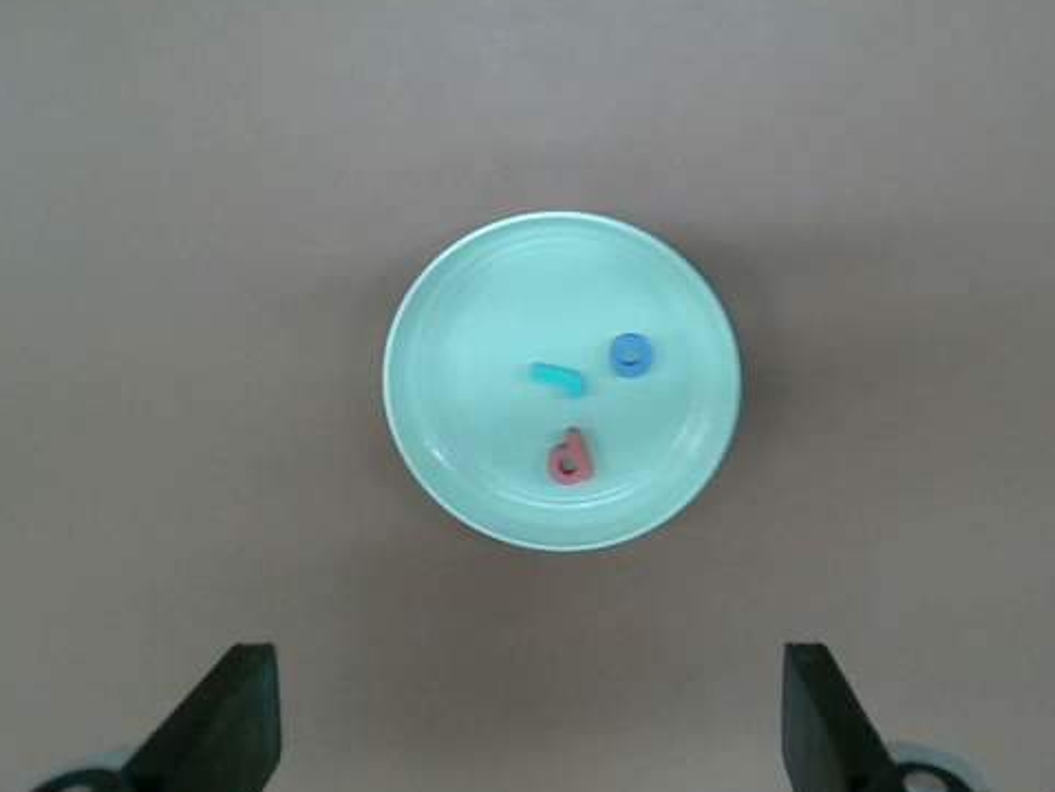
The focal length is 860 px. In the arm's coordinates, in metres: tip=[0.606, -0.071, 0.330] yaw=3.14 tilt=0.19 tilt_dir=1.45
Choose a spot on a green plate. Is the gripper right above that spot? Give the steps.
Green plate: pixel (544, 290)
Going straight down, the gripper lands at: (581, 289)
Error right in the picture ≈ -0.021 m
Error up in the picture ≈ 0.001 m
Picture right, in the arm's axes = (cos(yaw), sin(yaw)) = (cos(3.14), sin(3.14)) = (-1.000, 0.002)
Picture up, in the arm's axes = (-sin(yaw), cos(yaw)) = (-0.002, -1.000)
Move = error right × picture right + error up × picture up = -0.021 × (-1.000, 0.002) + 0.001 × (-0.002, -1.000) = (0.021, -0.001) m
New position = tip + move = (0.606, -0.071) + (0.021, -0.001) = (0.627, -0.072) m
Length of the move = √(0.021² + (-0.001)²) = 0.021 m
Lined up (within 0.02 m)? 0.021 ≥ 0.02, so no
